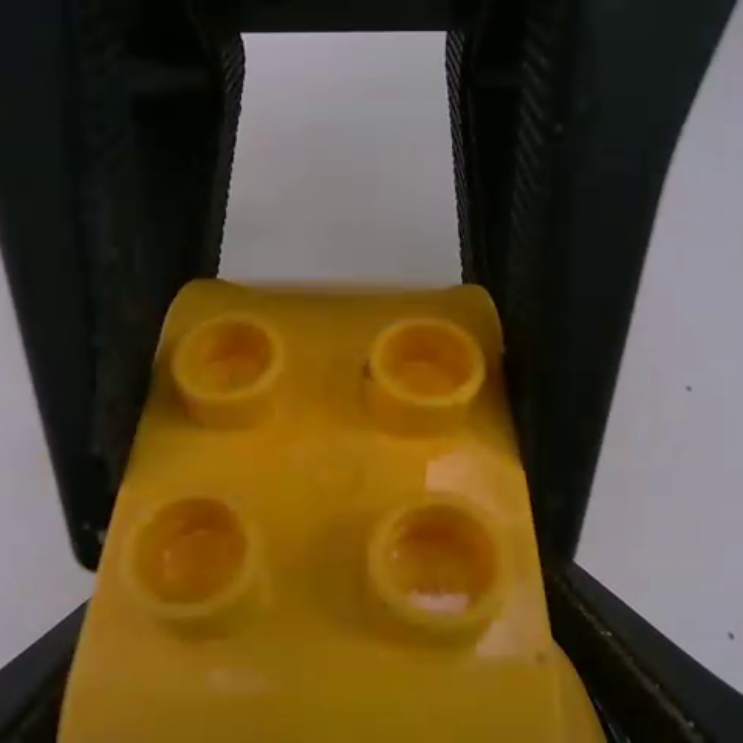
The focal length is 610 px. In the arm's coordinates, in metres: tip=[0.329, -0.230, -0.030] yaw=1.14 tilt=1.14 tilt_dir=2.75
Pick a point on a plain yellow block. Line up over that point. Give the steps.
Plain yellow block: pixel (319, 573)
Where the gripper would land: (344, 596)
Error right in the image ≈ 0.001 m
Error up in the image ≈ -0.015 m, after correcting for the viewing angle (in raw pixels, the point is above the landing spot)
Image right, in the arm's axes = (cos(yaw), sin(yaw)) = (cos(1.14), sin(1.14)) = (0.418, 0.909)
Image up, in the arm's axes = (-sin(yaw), cos(yaw)) = (-0.909, 0.418)
Move = error right · image right + error up · image up = 0.001 · (0.418, 0.909) + (-0.015) · (-0.909, 0.418) = (0.014, -0.005) m
Target = tip + move = (0.329, -0.230) + (0.014, -0.005) = (0.343, -0.235) m
Length of the move = √(0.014² + (-0.005)²) = 0.015 m
Lined up to begin with (within 0.02 m)? 0.015 < 0.02, so yes
